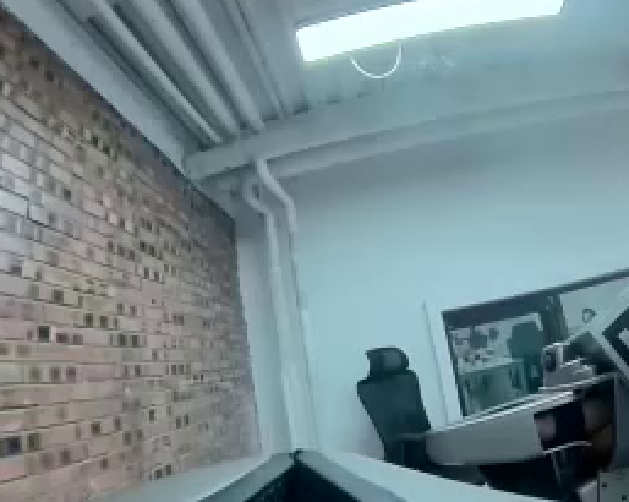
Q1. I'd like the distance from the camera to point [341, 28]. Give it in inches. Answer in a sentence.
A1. Point [341, 28] lies at roughly 52.2 inches from the camera.

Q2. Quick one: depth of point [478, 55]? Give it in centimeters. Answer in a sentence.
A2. Point [478, 55] sits 230.4 centimeters from the camera.

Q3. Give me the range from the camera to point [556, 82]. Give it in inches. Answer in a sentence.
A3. The z-distance from the camera to point [556, 82] is 82.6 inches.

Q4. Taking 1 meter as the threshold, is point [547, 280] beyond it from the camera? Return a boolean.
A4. true

